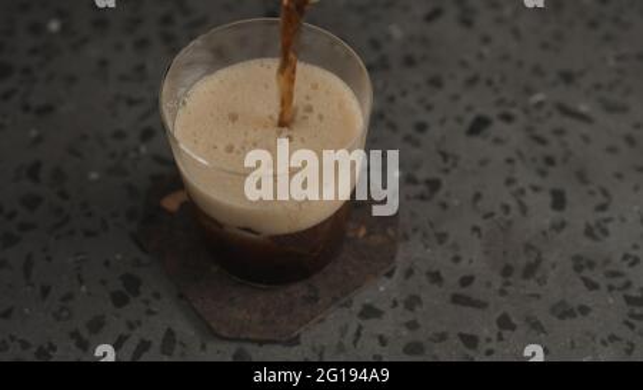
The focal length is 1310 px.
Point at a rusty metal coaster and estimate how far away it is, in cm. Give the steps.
Position in the image: (249, 299)
Endpoints: (143, 247), (383, 273)
Span in pixels = sqrt((383 - 143)^2 + (273 - 247)^2) = 241 px
Physical span: about 10.1 cm
Depth = focal length * physical span / span in pixels = 1310 * 10.1 / 241 = 54.9 cm
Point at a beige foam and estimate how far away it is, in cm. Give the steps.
Position in the image: (252, 126)
Endpoints: (186, 183), (349, 87)
Span in pixels = sqrt((349 - 186)^2 + (183 - 87)^2) = 189 px
Physical span: about 7.5 cm
Depth = focal length * physical span / span in pixels = 1310 * 7.5 / 189 = 52.0 cm
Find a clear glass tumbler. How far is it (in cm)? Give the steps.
Position in the image: (229, 185)
Endpoints: (252, 22), (263, 285)
Span in pixels = sqrt((263 - 252)^2 + (285 - 22)^2) = 263 px
Physical span: about 10.7 cm
Depth = focal length * physical span / span in pixels = 1310 * 10.7 / 263 = 53.3 cm
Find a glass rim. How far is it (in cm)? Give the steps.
Position in the image: (233, 26)
Endpoints: (159, 103), (362, 63)
Span in pixels = sqrt((362 - 159)^2 + (103 - 63)^2) = 207 px
Physical span: about 8.4 cm
Depth = focal length * physical span / span in pixels = 1310 * 8.4 / 207 = 53.2 cm
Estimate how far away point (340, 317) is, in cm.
53.9
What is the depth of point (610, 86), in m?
0.620
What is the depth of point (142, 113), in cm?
60.9
